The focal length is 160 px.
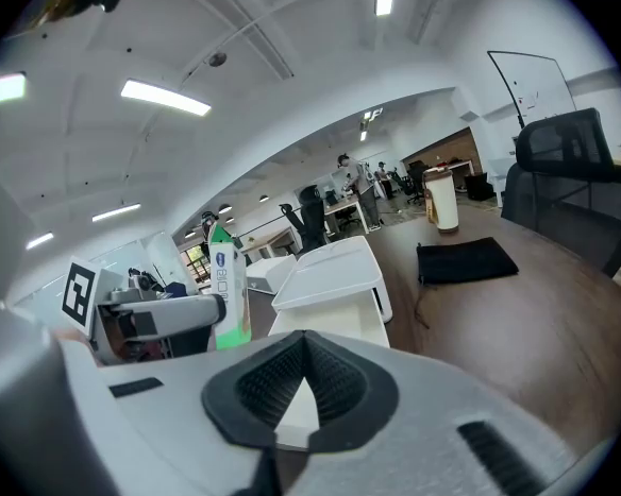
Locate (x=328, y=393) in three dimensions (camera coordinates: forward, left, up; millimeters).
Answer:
(72, -11, -83)

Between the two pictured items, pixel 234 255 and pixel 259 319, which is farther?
pixel 259 319

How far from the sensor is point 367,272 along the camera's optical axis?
0.259m

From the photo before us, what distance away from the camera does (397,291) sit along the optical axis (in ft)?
0.979

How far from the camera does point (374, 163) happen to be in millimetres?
4423

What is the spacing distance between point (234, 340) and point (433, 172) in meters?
0.561

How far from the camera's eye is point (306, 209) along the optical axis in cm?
160.1

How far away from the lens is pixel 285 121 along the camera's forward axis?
2517 millimetres

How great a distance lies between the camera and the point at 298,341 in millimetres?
90

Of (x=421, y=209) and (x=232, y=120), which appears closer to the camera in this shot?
(x=232, y=120)

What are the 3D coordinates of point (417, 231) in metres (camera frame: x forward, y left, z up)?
(0.503, -0.371, 0.060)

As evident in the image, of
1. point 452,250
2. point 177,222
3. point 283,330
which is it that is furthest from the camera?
point 177,222

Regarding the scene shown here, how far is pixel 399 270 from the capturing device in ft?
1.180

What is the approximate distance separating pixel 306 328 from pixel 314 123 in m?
3.215

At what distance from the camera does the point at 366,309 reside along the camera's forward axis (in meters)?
0.262

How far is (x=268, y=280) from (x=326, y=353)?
451 mm

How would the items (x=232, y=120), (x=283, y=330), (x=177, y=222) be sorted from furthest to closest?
(x=177, y=222) → (x=232, y=120) → (x=283, y=330)

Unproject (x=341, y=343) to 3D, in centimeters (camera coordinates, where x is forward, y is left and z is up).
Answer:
(8.2, -1.8, -5.4)

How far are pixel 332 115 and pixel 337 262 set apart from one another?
307.8 cm

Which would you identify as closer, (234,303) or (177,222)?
(234,303)

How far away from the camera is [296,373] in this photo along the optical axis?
0.282 ft

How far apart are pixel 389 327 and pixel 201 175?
4.313 m

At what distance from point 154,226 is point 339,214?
530.2 centimetres
